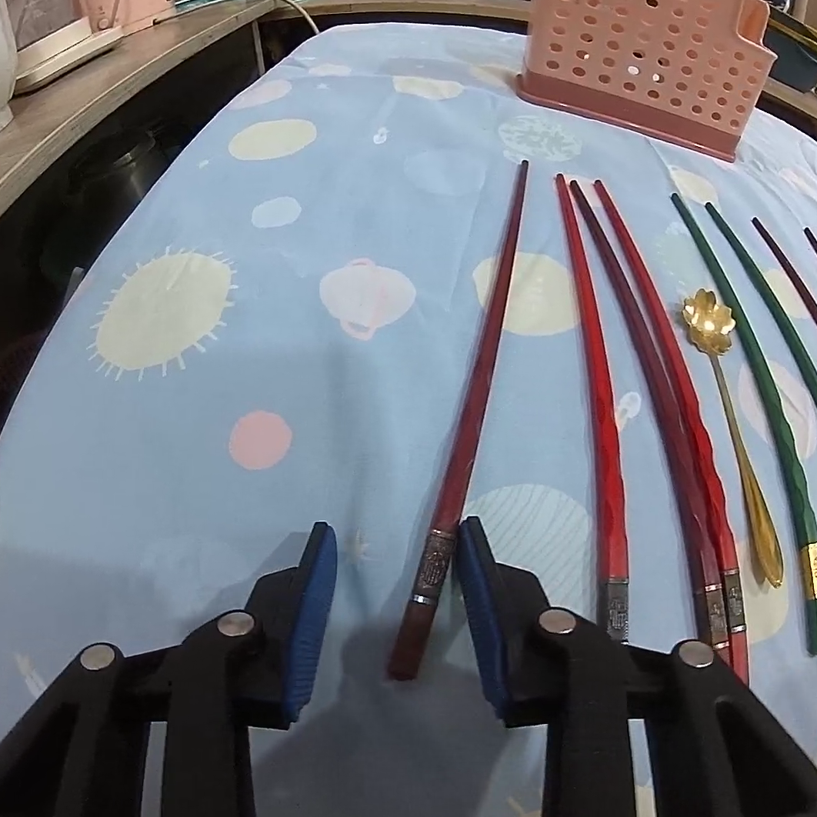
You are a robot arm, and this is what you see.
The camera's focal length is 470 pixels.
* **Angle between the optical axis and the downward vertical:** 31°
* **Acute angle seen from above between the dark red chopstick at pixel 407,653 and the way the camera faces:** 15°
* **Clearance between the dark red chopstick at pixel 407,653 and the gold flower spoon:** 7.3 centimetres
